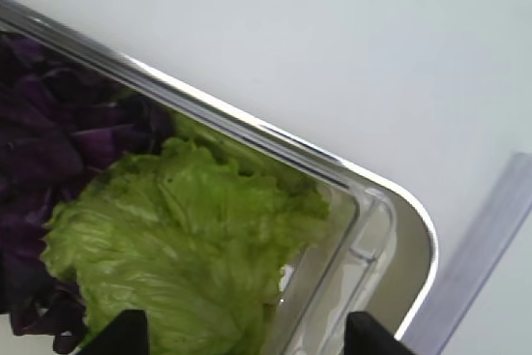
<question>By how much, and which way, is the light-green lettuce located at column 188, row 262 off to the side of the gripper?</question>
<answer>left 21 mm</answer>
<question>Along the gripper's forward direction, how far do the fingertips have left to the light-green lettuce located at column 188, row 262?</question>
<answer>about 51 mm</answer>
